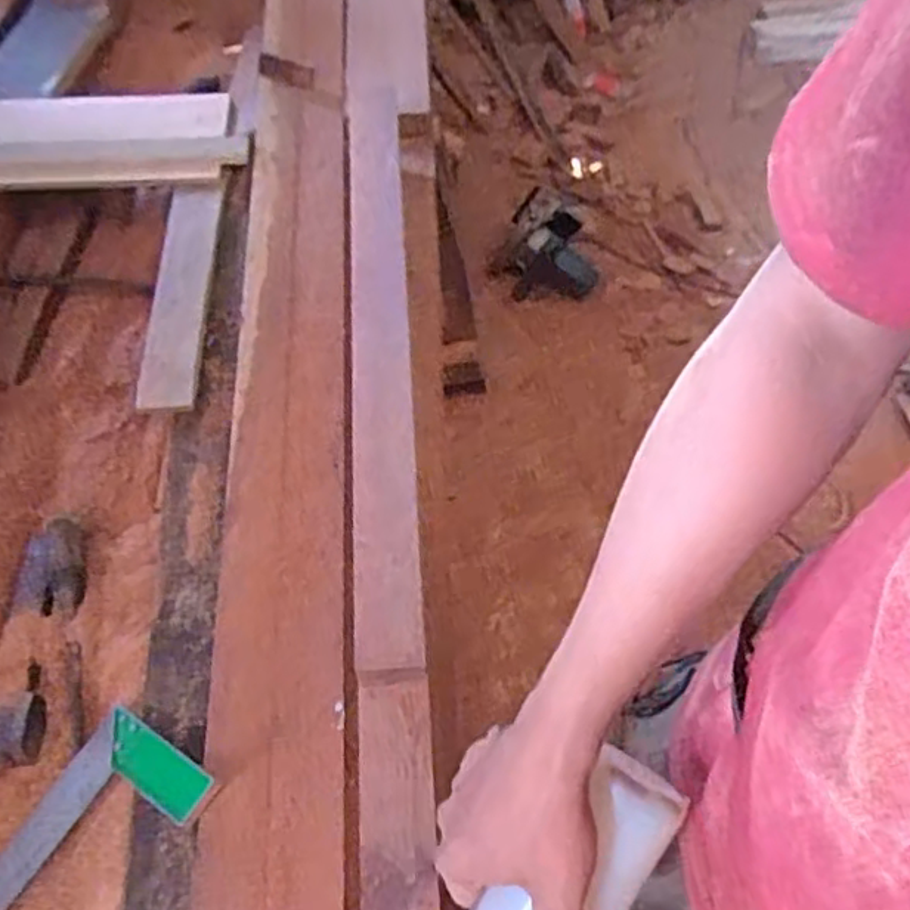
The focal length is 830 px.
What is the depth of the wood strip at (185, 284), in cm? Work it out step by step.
Edge pixels: (195, 186), (164, 411)
True span ≈ 23.1 cm
Apparent span = sqrt((195 - 164)^2 + (411 - 186)^2) = 227 px
Distance from the camera = focal length * true span / apparent span = 830 * 23.1 / 227 = 84.5 cm
